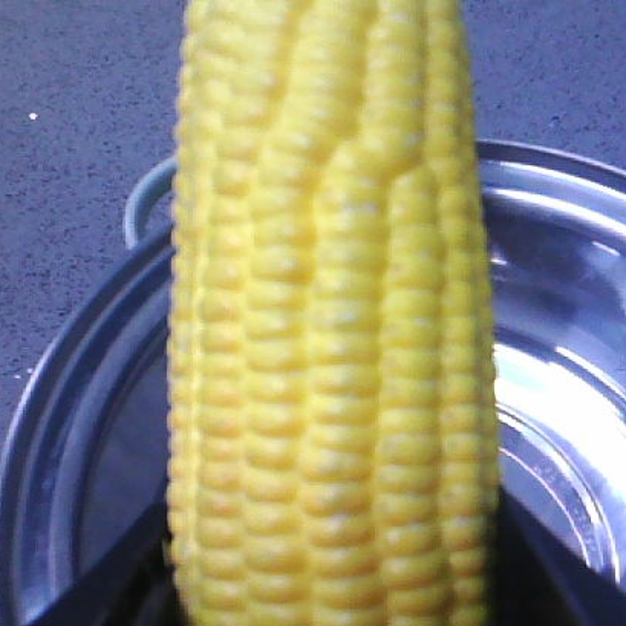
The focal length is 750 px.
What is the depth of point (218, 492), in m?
0.091
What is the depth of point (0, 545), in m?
0.191
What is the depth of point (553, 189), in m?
0.250
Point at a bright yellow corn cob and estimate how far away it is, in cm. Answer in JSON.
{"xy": [332, 493], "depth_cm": 8.8}
